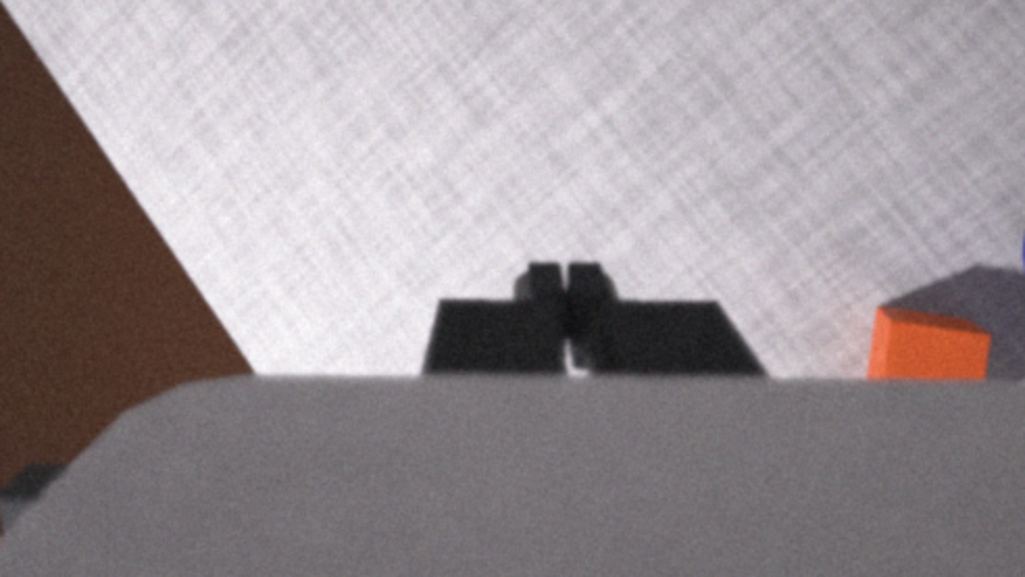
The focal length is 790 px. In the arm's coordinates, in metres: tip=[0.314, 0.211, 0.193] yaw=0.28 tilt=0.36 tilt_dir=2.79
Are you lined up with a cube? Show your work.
Cube: at (926, 346)
Where the gripper would land: (664, 230)
Error right in the picture ≈ 0.093 m
Error up in the picture ≈ -0.036 m
Picture right, in the arm's axes = (cos(yaw), sin(yaw)) = (cos(0.28), sin(0.28)) = (0.961, 0.276)
Picture up, in the arm's axes = (-sin(yaw), cos(yaw)) = (-0.276, 0.961)
Move = error right * picture right + error up * picture up = 0.093 * (0.961, 0.276) + (-0.036) * (-0.276, 0.961) = (0.099, -0.009) m
Goal = tip + move = (0.314, 0.211) + (0.099, -0.009) = (0.413, 0.202) m
Distance to move = sqrt(0.099^2 + (-0.009)^2) = 0.099 m
Lined up (within 0.02 m)? 0.099 >= 0.02, so no
